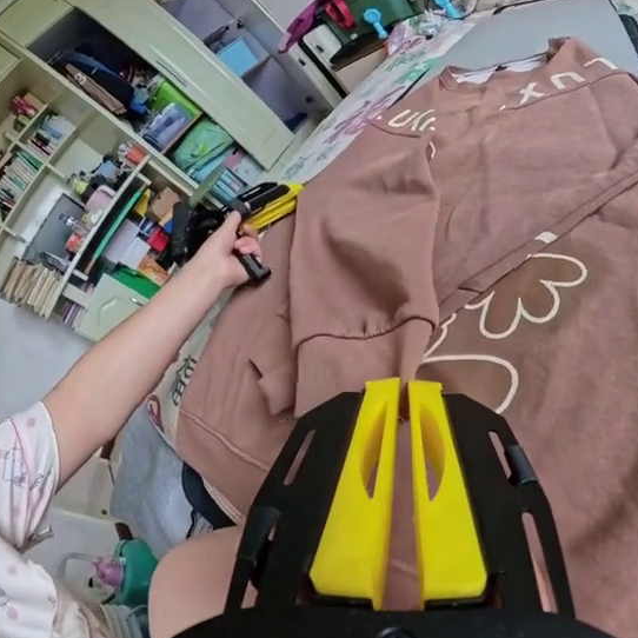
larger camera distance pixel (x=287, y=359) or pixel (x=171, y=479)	Pixel (x=171, y=479).
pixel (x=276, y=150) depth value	413.7 centimetres.
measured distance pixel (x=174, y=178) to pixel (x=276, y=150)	130.3 centimetres.
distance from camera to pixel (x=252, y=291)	74.8 centimetres.
